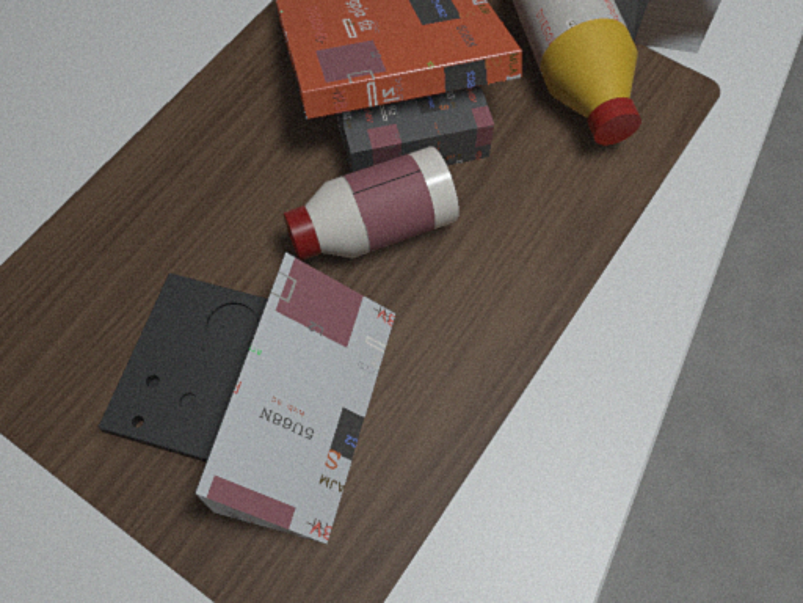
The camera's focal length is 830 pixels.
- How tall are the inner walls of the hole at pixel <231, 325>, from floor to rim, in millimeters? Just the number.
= 3
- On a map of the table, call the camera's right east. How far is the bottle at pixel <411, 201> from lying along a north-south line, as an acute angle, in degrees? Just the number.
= 68
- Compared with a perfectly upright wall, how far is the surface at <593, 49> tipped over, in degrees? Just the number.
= 59
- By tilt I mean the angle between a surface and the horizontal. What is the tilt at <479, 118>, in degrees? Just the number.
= 2
